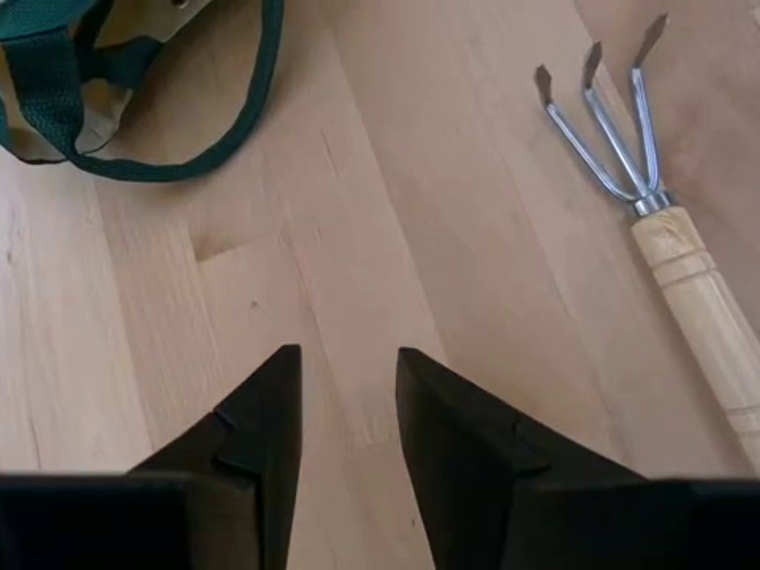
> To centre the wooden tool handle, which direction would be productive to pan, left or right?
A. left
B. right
B
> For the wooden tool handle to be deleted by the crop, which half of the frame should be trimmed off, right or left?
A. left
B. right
B
